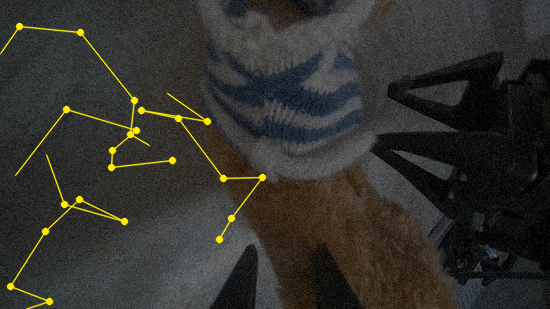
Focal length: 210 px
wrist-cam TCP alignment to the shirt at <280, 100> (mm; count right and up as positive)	(-1, 67)
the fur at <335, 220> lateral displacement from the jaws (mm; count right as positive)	23
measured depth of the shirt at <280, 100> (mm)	68
